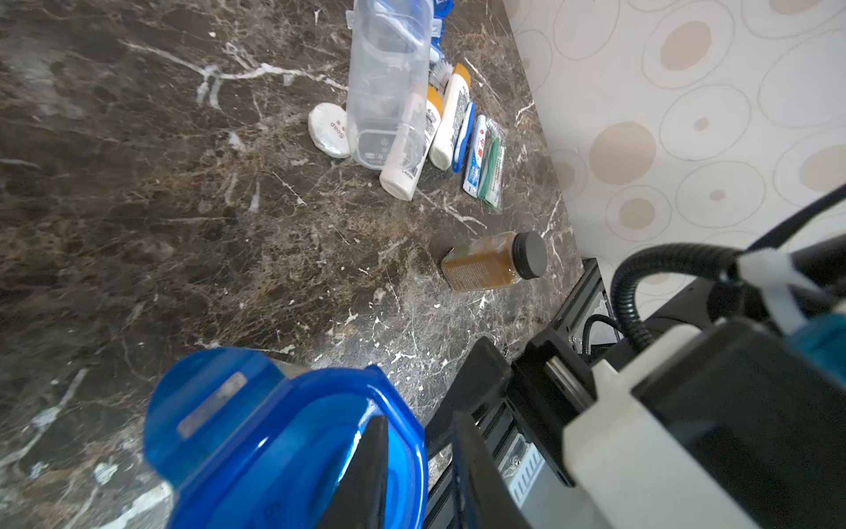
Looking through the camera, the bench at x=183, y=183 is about 20 cm away.
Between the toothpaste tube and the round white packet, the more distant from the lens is the toothpaste tube.
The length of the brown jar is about 11 cm.
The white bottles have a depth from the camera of 34 cm.
